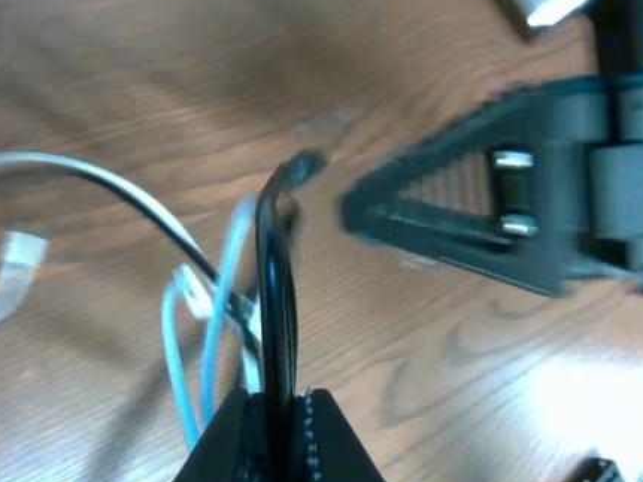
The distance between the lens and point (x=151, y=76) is 0.37 metres.
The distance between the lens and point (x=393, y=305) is 0.45 metres.
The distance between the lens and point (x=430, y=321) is 0.46 metres.
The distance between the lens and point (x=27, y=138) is 0.31 metres.
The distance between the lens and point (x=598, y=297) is 0.61 metres.
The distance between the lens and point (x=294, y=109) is 0.44 metres.
